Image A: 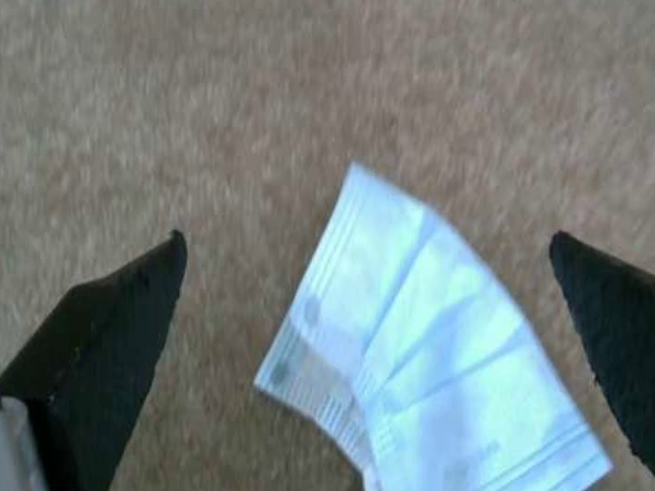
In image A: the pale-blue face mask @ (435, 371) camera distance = 16 cm
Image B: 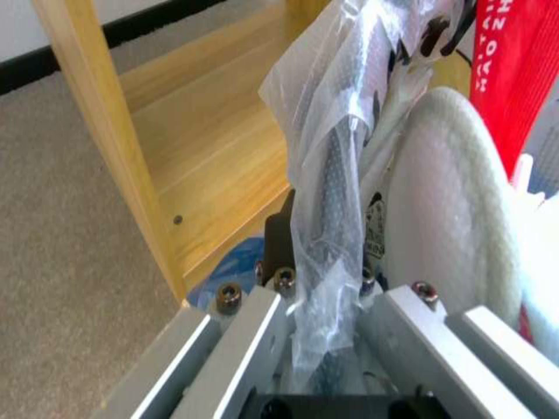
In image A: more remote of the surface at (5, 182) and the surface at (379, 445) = the surface at (5, 182)
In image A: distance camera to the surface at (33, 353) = 8 cm
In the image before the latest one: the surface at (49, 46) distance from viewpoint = 25 cm
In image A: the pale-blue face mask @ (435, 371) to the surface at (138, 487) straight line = 11 cm
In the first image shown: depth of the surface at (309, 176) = 22 cm
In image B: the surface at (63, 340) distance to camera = 44 cm
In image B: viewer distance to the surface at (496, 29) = 12 cm
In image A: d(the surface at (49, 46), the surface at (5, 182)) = 7 cm
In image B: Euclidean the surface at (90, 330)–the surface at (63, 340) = 4 cm
